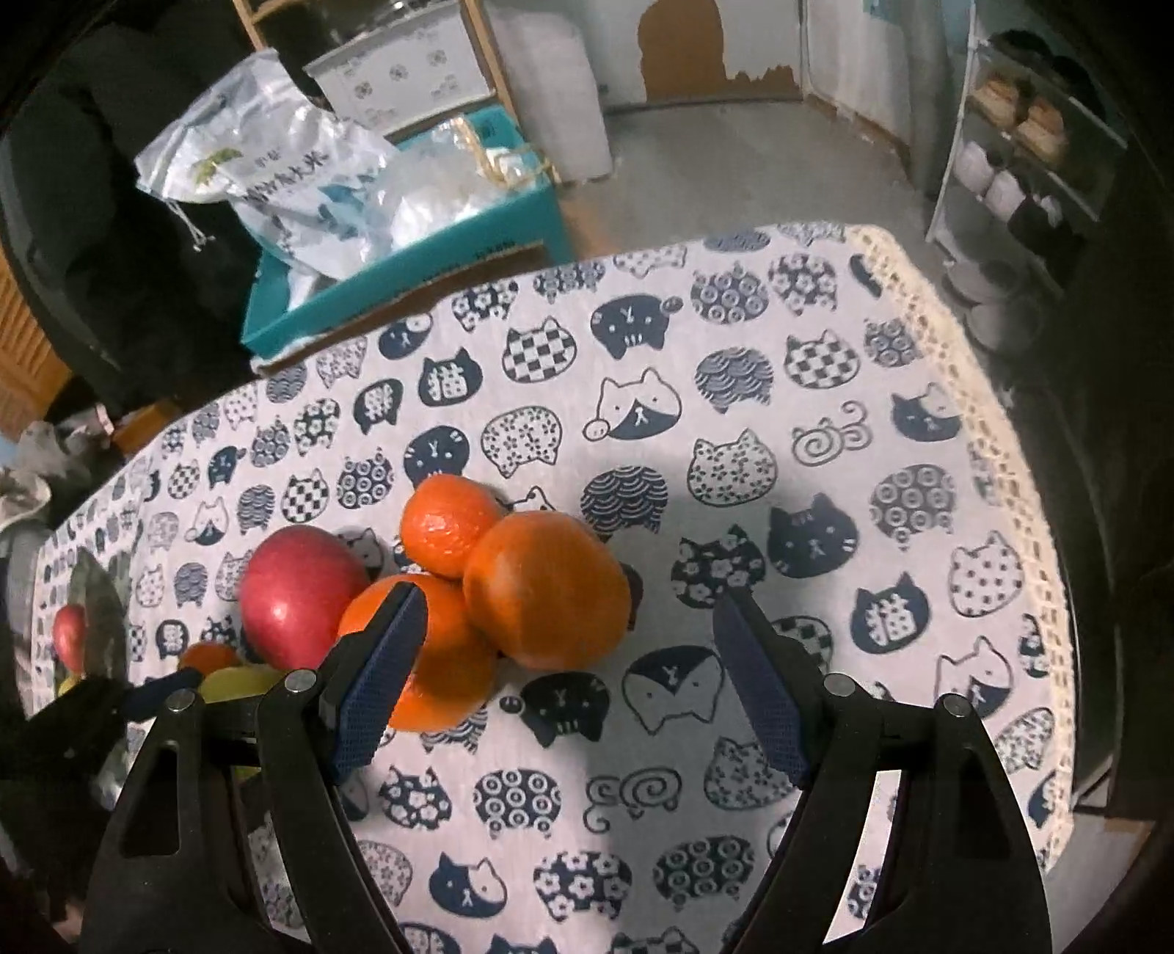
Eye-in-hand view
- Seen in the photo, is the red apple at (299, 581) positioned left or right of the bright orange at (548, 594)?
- Left.
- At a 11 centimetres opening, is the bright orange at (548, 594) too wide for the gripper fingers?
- No.
